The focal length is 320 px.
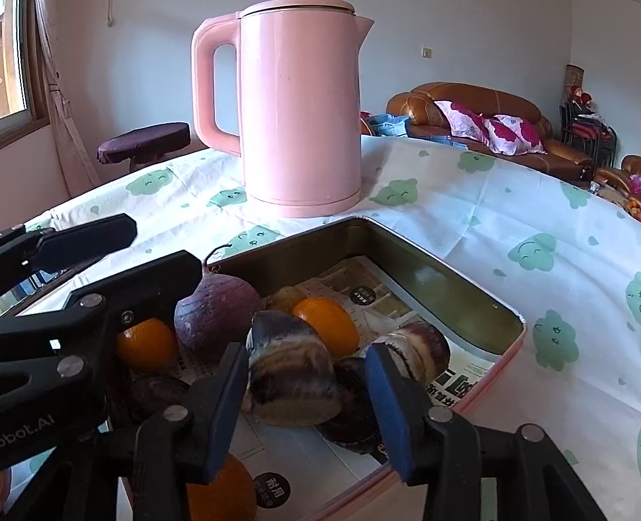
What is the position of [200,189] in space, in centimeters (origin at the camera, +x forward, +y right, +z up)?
(39.5, -15.6, 9.4)

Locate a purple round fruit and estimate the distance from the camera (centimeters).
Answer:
(217, 308), 15.5 centimeters

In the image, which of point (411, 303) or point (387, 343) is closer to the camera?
point (387, 343)

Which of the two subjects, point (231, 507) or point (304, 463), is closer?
point (231, 507)

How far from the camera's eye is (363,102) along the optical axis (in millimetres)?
2401

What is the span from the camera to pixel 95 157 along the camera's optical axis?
75.00 inches

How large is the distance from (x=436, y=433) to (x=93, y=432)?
0.085 metres

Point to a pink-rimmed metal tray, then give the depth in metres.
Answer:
(459,295), 0.184 metres

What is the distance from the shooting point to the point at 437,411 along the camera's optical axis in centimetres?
7.4

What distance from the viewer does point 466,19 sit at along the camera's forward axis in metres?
2.170

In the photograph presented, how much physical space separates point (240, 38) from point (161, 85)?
2141 mm

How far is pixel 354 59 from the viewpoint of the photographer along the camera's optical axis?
28.0cm

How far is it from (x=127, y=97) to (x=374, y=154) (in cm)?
223.7

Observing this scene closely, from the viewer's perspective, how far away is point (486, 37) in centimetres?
231.3

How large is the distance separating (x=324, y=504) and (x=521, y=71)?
3979 mm

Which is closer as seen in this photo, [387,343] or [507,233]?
[387,343]

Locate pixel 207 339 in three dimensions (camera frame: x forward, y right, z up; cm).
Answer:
(15.4, -5.7, -4.0)

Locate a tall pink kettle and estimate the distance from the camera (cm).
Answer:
(296, 106), 28.6 cm

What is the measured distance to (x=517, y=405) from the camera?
15.0 centimetres

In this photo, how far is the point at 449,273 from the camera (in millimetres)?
185
